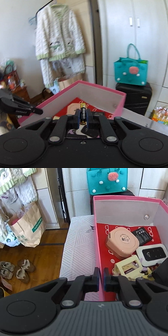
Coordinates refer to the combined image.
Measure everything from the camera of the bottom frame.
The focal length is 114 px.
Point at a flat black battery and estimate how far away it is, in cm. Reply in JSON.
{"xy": [143, 235], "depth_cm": 31.1}
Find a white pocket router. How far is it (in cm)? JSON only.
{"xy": [152, 254], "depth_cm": 27.5}
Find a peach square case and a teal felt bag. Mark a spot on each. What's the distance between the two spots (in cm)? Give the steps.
Peach square case: at (121, 242), depth ≈ 25.6 cm
Teal felt bag: at (106, 179), depth ≈ 71.0 cm
Gap in the image plane ≈ 44.7 cm
Depth gap = 71.0 - 25.6 = 45.4 cm
Distance = √(gap in the image plane² + depth gap²) = √(44.7² + 45.4²) = 63.7 cm
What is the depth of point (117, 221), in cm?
34.1
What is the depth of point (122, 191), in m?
0.815
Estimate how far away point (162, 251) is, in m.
0.283
